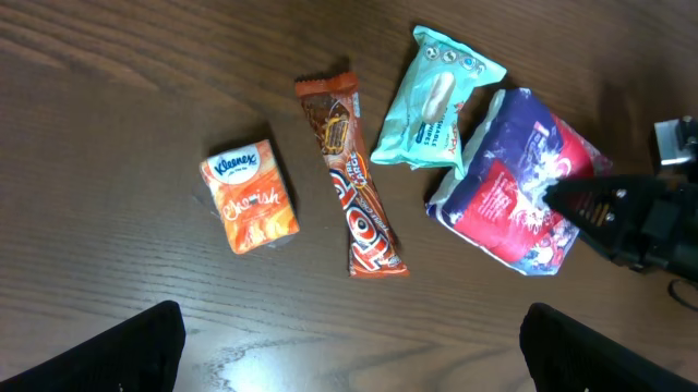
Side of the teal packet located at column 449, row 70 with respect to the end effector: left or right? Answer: right
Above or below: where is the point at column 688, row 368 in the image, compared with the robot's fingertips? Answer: below
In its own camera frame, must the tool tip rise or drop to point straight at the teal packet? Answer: up
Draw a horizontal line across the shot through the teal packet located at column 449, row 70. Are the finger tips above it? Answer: no
